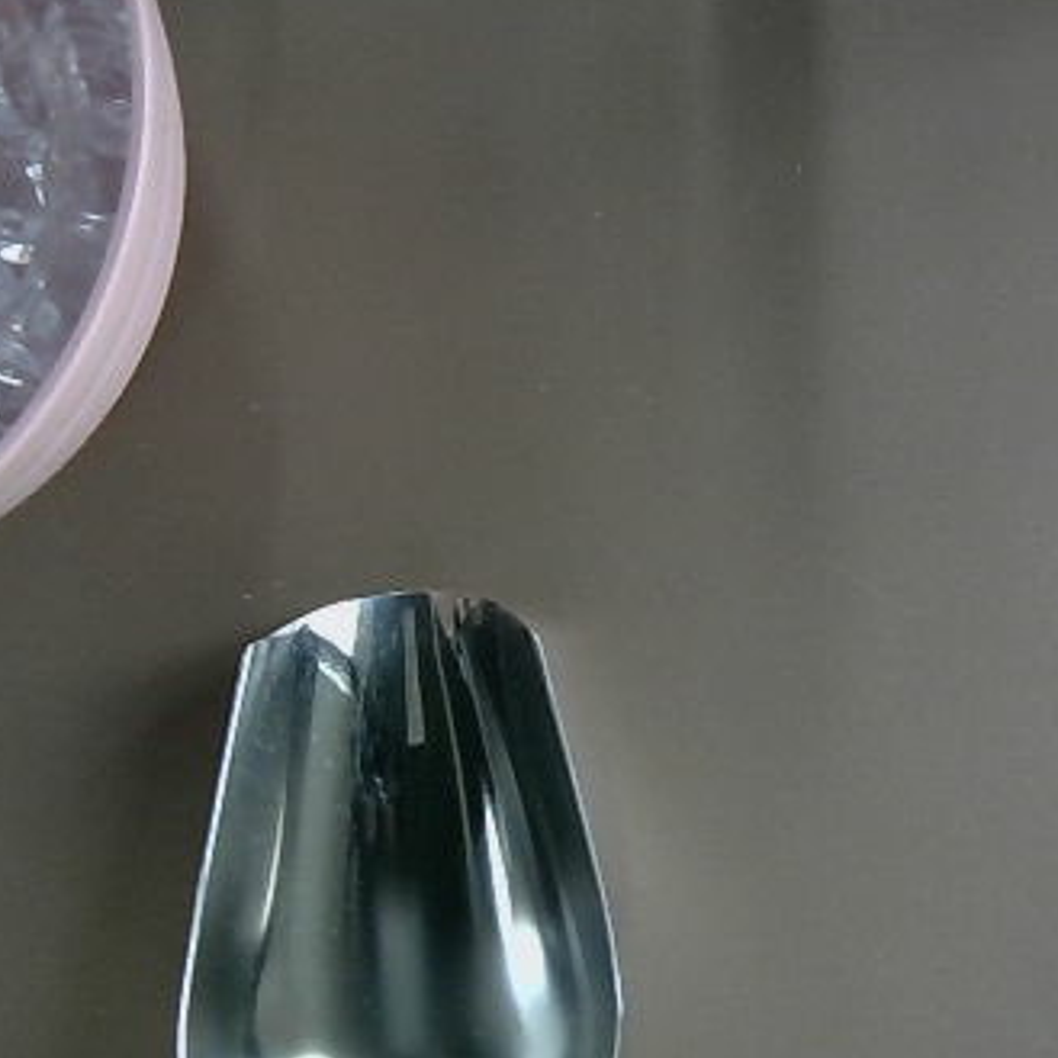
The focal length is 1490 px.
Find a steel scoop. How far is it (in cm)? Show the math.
Pixel: (400, 975)
Edges: (192, 947), (618, 1012)
Apparent span = sqrt((618 - 192)^2 + (1012 - 947)^2) = 431 px
True span: about 9.5 cm
Depth = focal length * true span / apparent span = 1490 * 9.5 / 431 = 32.8 cm
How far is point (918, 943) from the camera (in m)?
0.36
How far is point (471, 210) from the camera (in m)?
0.36
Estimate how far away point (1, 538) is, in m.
0.36
